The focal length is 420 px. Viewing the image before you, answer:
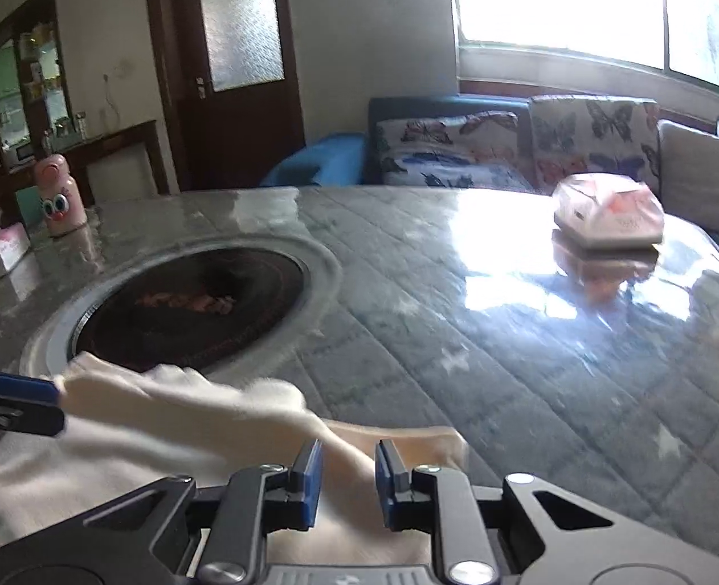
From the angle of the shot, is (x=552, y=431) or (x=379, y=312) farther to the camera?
(x=379, y=312)

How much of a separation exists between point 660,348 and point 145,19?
2.778 metres

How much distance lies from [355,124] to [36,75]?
268.1cm

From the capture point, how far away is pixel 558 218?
442mm

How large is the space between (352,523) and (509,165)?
1.772 metres

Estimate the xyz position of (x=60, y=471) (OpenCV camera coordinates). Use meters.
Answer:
(-0.165, 0.092, 0.174)

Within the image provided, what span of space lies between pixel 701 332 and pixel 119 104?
2.901 m

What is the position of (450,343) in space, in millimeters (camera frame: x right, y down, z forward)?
(61, 34, 281)

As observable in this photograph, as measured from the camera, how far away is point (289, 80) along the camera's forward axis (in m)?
1.999

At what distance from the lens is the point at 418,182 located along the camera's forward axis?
157.8 centimetres

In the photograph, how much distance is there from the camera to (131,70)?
207.0cm

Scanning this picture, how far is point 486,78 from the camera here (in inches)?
83.70

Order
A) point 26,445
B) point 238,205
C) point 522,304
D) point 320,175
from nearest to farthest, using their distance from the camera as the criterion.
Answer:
point 26,445
point 522,304
point 238,205
point 320,175

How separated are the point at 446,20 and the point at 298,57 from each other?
74.9 centimetres

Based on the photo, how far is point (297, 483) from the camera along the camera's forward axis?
0.297 ft

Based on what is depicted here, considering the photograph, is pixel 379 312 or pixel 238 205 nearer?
pixel 379 312

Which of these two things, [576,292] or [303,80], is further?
[303,80]

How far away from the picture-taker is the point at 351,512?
14.2cm

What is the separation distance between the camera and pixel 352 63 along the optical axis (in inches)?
73.51

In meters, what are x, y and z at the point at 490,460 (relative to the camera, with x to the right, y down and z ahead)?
(0.067, 0.083, 0.194)

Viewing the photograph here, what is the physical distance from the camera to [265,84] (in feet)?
7.121

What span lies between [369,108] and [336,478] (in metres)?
1.952

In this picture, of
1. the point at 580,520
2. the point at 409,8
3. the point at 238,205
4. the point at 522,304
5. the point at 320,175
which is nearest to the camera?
the point at 580,520
